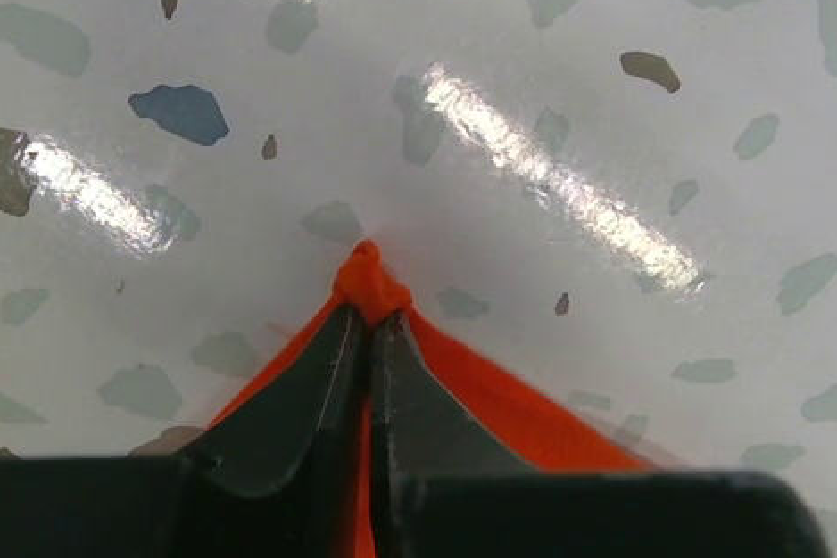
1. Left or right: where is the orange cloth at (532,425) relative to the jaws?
Right
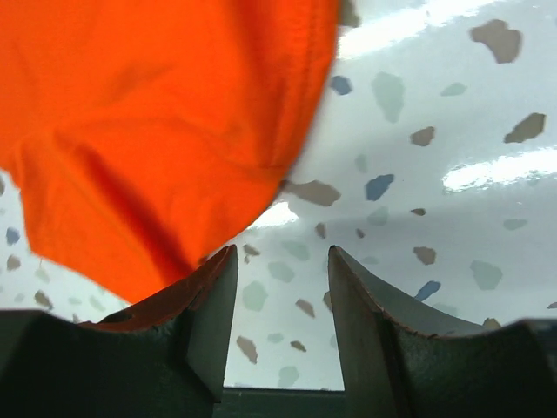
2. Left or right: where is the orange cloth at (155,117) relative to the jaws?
Left
